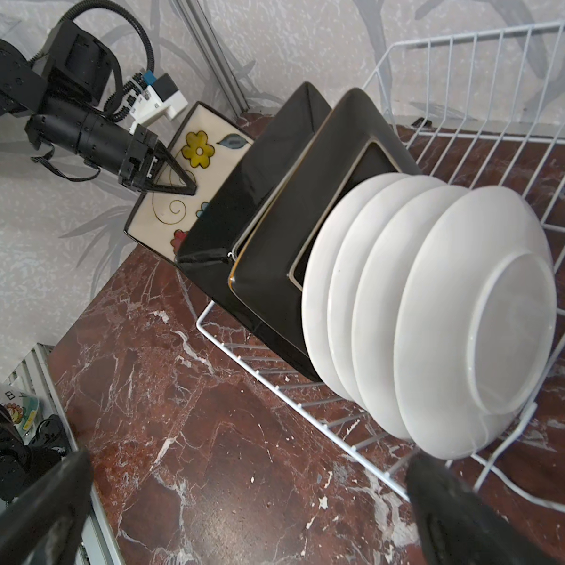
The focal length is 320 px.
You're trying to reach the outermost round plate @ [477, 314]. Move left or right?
right
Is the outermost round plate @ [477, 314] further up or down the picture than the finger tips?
up
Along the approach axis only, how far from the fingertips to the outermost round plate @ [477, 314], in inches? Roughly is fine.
4
